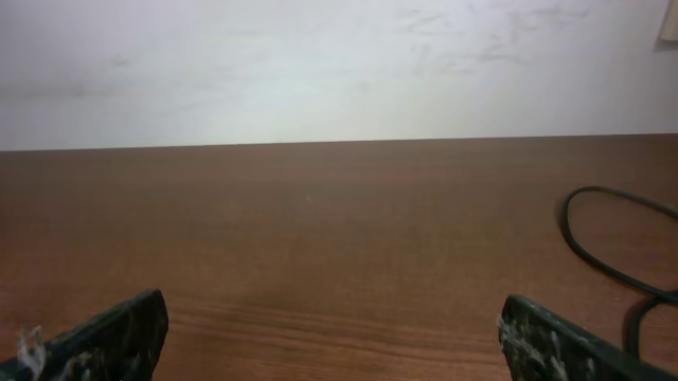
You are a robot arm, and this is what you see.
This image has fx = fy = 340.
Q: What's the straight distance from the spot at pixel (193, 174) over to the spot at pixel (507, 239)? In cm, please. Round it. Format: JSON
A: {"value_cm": 49}
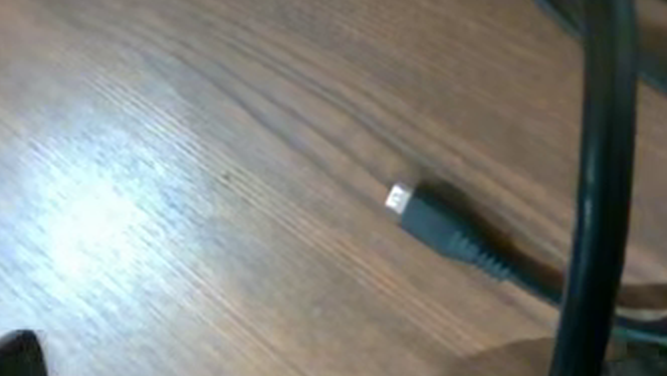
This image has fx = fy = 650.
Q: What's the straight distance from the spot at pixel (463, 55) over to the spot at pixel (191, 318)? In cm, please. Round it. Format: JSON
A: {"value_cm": 15}
